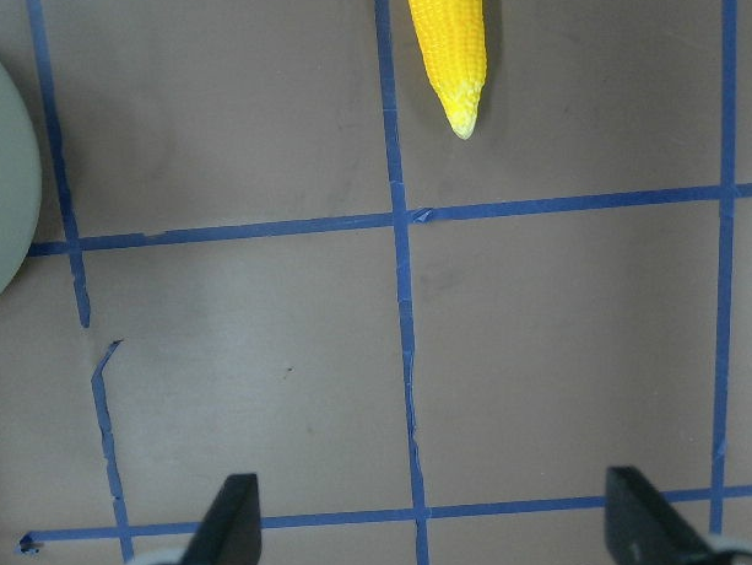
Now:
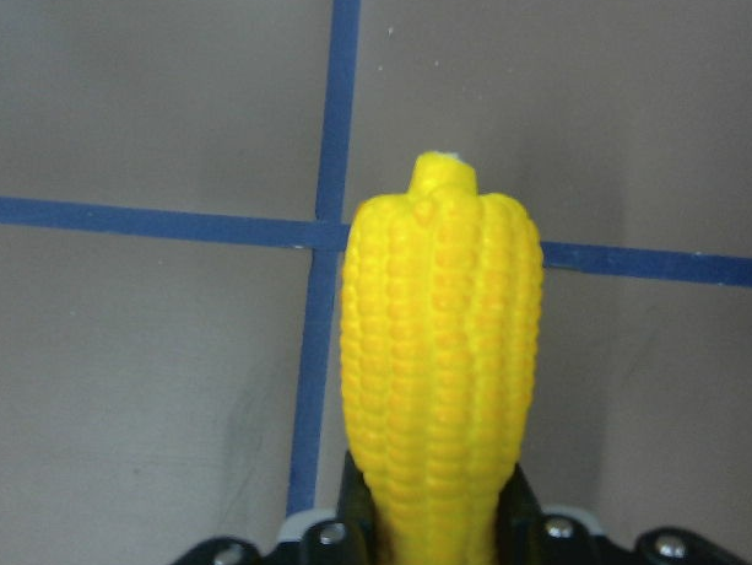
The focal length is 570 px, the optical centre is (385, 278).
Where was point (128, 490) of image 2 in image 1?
[289, 28]
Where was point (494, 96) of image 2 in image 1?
out of view
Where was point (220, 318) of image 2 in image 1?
out of view
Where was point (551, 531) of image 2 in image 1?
on the gripper
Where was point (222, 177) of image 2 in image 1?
out of view
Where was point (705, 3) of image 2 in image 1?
out of view
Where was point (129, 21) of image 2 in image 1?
out of view
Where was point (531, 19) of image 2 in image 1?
out of view
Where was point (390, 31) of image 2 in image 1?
out of view
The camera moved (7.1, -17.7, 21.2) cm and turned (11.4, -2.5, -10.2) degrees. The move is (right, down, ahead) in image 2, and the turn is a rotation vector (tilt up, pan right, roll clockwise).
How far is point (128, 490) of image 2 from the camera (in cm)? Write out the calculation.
In image 1: (289, 28)
Lens distortion: small
With the camera's turn undone = (289, 28) rotated by (-11.4, 2.5, 10.2) degrees = (353, 145)
Shift in y = 145 - 490 = -345 px
Pixels from centre = 145 - 278 = -133 px
Depth = (focal length · move down - pixels from centre · move ahead) / shift = (570 · (-17.7) - (-133) · 21.2) / (-345) = (-10089 - (-2819.6)) / (-345) = -7269.4 / (-345) = 21.1 cm
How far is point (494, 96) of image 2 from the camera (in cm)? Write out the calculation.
In image 1: out of view, so can't triangulate
Depth ≈ 20.1 cm
